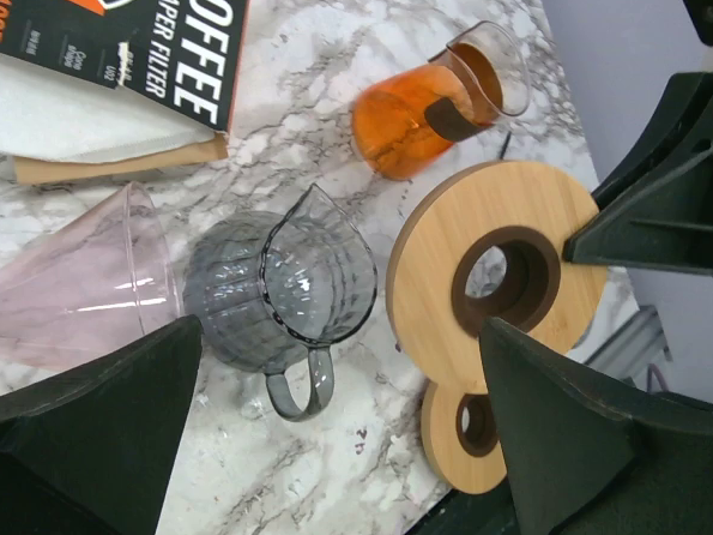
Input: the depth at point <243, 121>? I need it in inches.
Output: 13.9 inches.
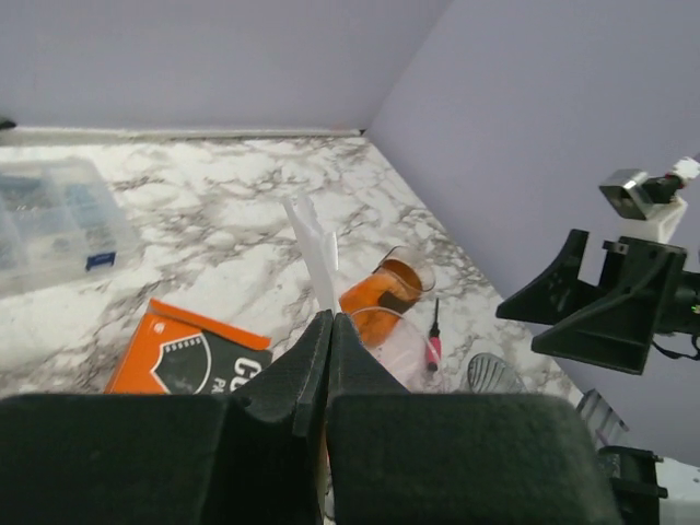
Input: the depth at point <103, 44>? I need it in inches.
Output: 20.1 inches.
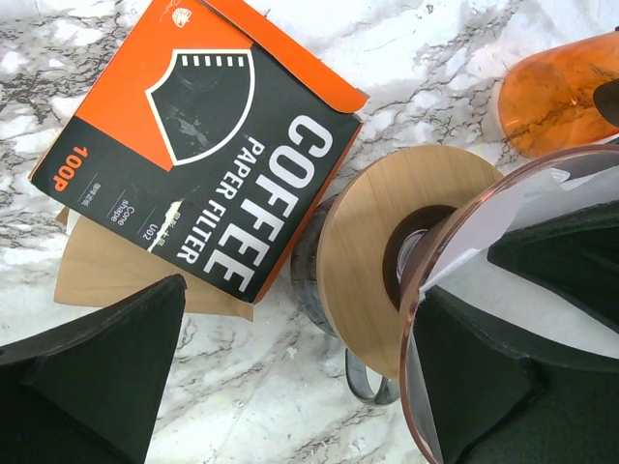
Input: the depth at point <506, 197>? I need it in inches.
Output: 3.8 inches.
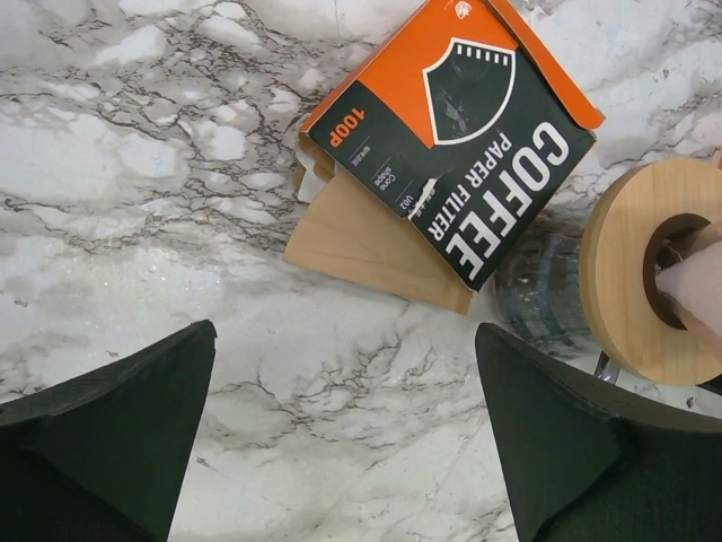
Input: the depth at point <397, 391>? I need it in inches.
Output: 11.8 inches.
